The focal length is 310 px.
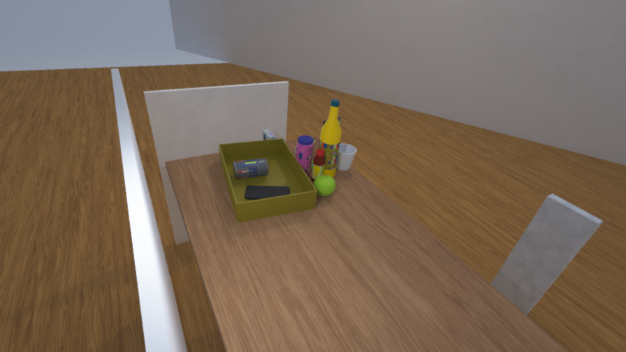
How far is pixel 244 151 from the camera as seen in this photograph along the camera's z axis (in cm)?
124.9

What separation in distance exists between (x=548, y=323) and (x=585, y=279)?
0.56 m

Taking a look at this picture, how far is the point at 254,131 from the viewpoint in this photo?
1735 millimetres

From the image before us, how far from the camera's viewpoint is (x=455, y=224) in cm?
228.4

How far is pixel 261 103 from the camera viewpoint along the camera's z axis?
5.465 feet

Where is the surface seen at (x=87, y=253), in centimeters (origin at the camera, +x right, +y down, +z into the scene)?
(-128.7, 44.1, 176.1)

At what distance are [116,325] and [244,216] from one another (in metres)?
1.03

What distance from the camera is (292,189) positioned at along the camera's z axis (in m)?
1.12

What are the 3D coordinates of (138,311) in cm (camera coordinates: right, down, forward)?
(-84.9, 66.2, 150.3)

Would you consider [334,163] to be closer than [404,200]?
Yes

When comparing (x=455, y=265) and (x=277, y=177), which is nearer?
(x=455, y=265)

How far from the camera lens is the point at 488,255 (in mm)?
2045

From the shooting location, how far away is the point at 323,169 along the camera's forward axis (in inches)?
45.25

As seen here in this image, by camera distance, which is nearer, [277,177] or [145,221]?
[145,221]

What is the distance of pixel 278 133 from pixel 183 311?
1.06 metres

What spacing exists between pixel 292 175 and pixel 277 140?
0.599 feet

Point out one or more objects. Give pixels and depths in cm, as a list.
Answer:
- can (250, 168): 111.3 cm
- phone (265, 191): 107.8 cm
- bottle (318, 164): 112.8 cm

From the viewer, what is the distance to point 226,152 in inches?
48.13
